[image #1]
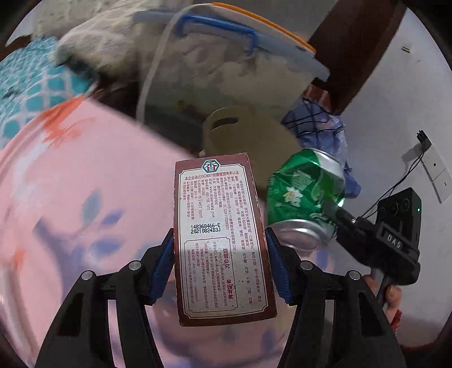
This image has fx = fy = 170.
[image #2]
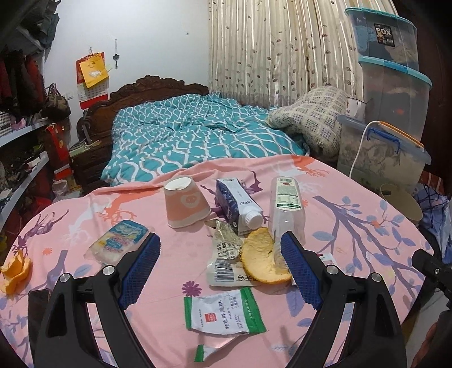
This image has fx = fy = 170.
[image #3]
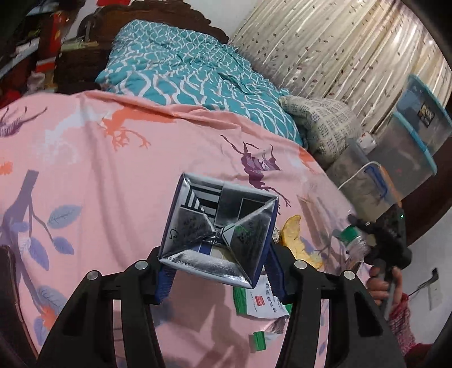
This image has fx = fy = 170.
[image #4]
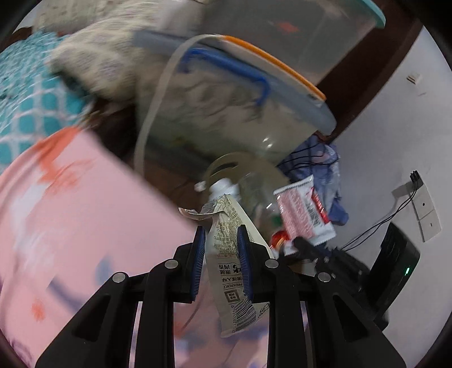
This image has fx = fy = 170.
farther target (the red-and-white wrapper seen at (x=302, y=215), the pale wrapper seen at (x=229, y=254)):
red-and-white wrapper
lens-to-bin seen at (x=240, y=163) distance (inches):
15.4
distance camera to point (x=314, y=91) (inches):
9.9
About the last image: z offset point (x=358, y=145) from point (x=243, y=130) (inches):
16.0
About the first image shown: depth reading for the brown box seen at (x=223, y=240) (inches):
4.0
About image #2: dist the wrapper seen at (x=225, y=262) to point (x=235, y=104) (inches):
74.3
